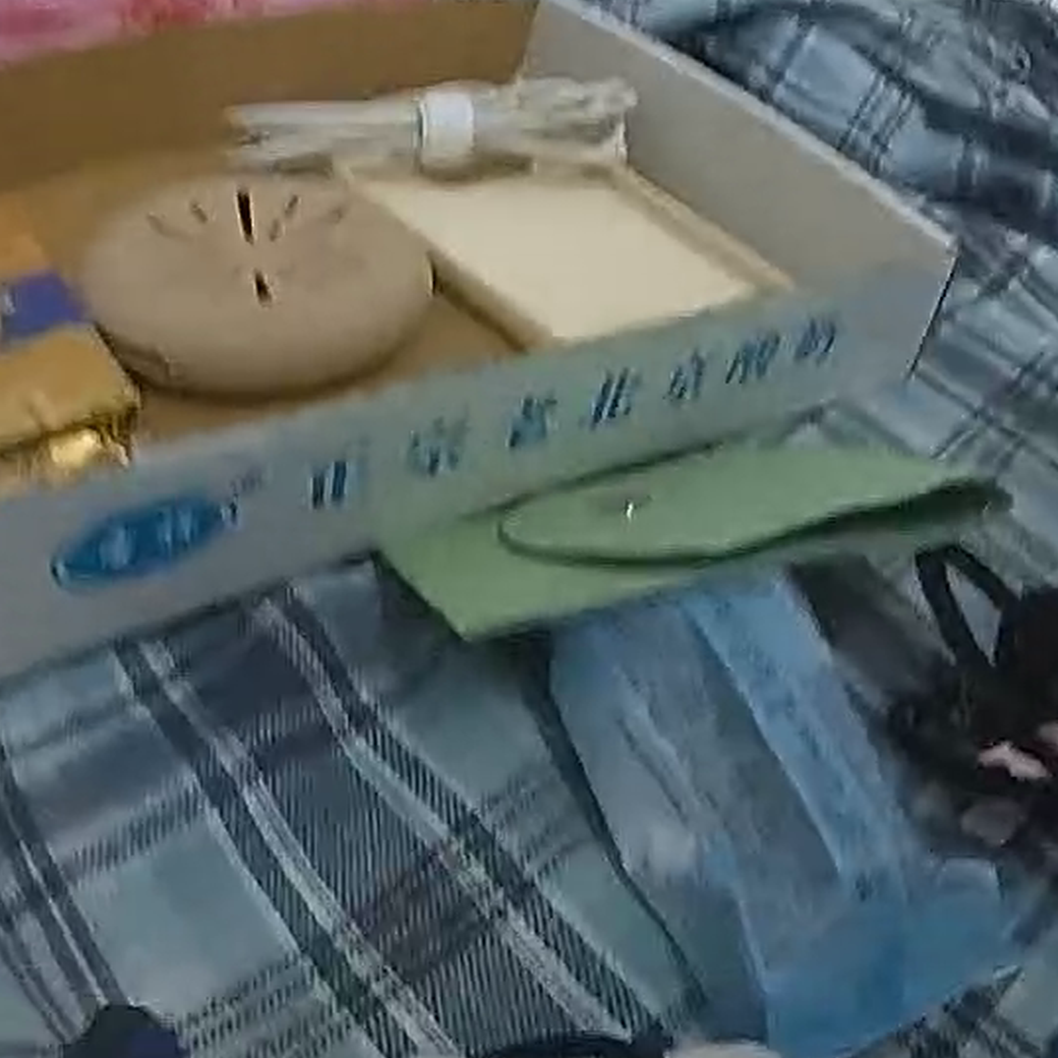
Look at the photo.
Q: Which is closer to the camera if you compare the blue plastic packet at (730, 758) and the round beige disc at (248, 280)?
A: That's the blue plastic packet.
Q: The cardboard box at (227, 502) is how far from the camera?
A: It's about 18.5 cm away.
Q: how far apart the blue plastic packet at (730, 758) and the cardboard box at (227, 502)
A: The distance is about 9.0 cm.
